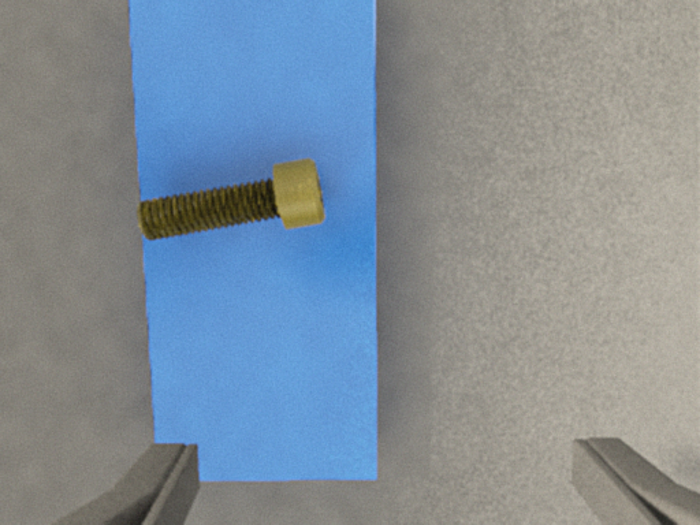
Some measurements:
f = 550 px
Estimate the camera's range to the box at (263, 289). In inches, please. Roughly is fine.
Maybe 11 in.
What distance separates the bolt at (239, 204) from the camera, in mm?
The bolt at (239, 204) sits about 251 mm away.
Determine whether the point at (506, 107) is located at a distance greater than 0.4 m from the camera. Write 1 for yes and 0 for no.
0
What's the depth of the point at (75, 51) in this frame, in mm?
I'd estimate 295 mm.
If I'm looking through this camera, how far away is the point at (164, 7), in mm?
The depth is 260 mm.
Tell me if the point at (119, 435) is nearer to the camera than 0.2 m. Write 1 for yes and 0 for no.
0
